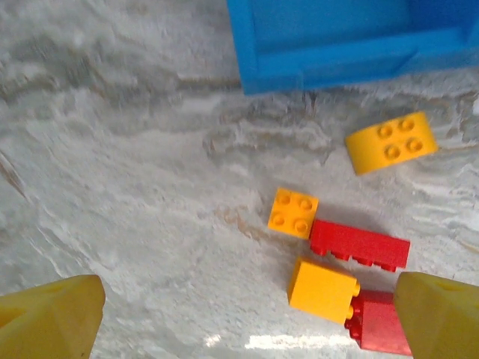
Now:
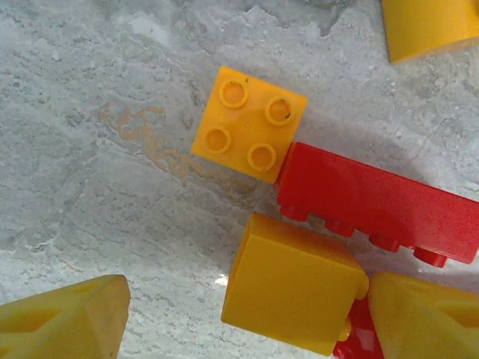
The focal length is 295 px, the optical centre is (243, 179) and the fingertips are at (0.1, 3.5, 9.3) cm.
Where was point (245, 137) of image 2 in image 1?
[293, 219]
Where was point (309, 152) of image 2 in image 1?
[323, 223]
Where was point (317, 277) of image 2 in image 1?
[334, 281]
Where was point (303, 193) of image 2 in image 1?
[322, 241]
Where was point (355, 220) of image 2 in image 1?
[350, 253]
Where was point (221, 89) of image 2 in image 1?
[280, 198]
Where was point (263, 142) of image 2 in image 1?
[301, 220]
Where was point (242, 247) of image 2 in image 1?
[296, 272]
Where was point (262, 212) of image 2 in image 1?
[303, 255]
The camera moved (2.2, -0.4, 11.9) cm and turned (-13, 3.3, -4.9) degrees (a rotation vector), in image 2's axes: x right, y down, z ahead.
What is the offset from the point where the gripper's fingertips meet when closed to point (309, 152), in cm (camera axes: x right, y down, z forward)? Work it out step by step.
In image 1: (323, 223)
Lens distortion: small
Corrected for the turn = (323, 223) rotated by (13, -3.3, 4.9) degrees = (303, 161)
Shift in y = 161 - 152 = 9 px, too small to triangulate
Estimated depth: about 8.8 cm
Right of the camera = (x - centre x) * depth / focal length = (309 - 243) * 8.8 / 295 = 2.0 cm
Down from the camera = (y - centre y) * depth / focal length = (152 - 179) * 8.8 / 295 = -0.8 cm
Offset = (right, down, depth) - fingertips = (2.0, -0.8, 8.8) - (0.1, 3.5, 9.3) = (1.9, -4.3, -0.5) cm
Would the fingertips close on that exact spot? no
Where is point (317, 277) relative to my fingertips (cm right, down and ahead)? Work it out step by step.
In image 1: (334, 281)
Lens distortion: small
Corrected for the turn = (334, 281) rotated by (13, -3.3, 4.9) degrees = (306, 216)
Shift in y = 216 - 277 = -61 px
Pixels from centre = 216 - 179 = 37 px
Depth = (focal length * move down - pixels from centre * move ahead) / shift = (295 * (-0.4) - 37 * 11.9) / (-61) = (-118 - 440.3) / (-61) = -558.3 / (-61) = 9.2 cm
Right of the camera = (x - centre x) * depth / focal length = (317 - 243) * 9.2 / 295 = 2.3 cm
Down from the camera = (y - centre y) * depth / focal length = (277 - 179) * 9.2 / 295 = 3.1 cm
Offset = (right, down, depth) - fingertips = (2.3, 3.1, 9.2) - (0.1, 3.5, 9.3) = (2.2, -0.4, -0.1) cm
Would the fingertips close on that exact spot? maybe
